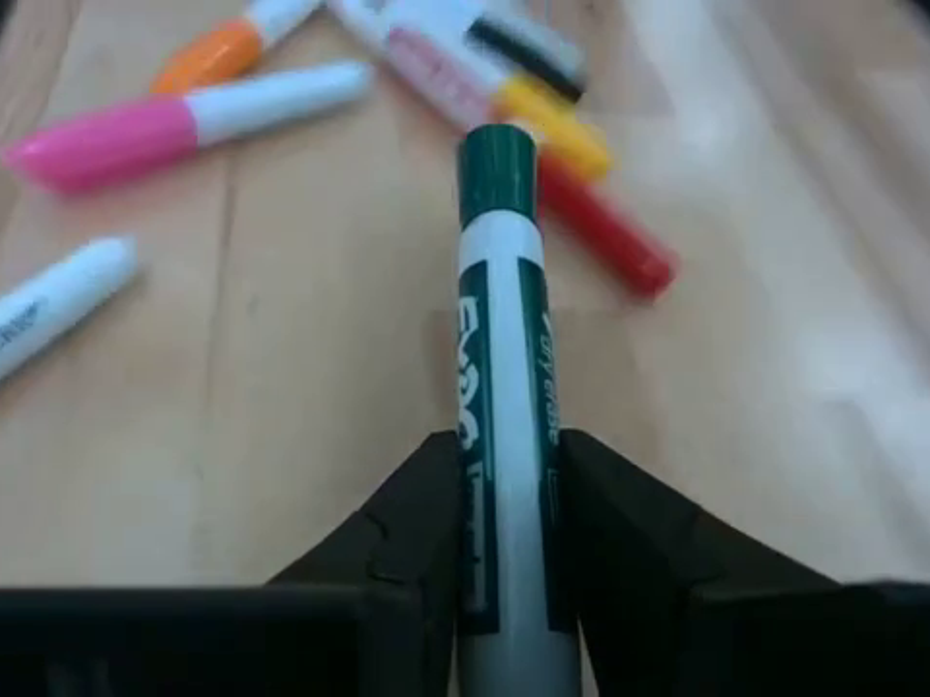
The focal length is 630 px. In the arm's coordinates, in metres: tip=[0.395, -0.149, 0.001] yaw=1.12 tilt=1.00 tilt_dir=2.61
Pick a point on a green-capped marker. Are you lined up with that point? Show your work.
Green-capped marker: at (506, 368)
Spot straight below the gripper: (513, 463)
Offset right in the picture ≈ -0.003 m
Offset up in the picture ≈ 0.009 m
Picture right, in the arm's axes = (cos(yaw), sin(yaw)) = (cos(1.12), sin(1.12)) = (0.436, 0.900)
Picture up, in the arm's axes = (-sin(yaw), cos(yaw)) = (-0.900, 0.436)
Move = offset right × picture right + offset up × picture up = -0.003 × (0.436, 0.900) + 0.009 × (-0.900, 0.436) = (-0.009, 0.001) m
Target = tip + move = (0.395, -0.149) + (-0.009, 0.001) = (0.386, -0.148) m
Length of the move = √((-0.009)² + 0.001²) = 0.009 m
Lined up (within 0.02 m)? 0.009 < 0.02, so yes
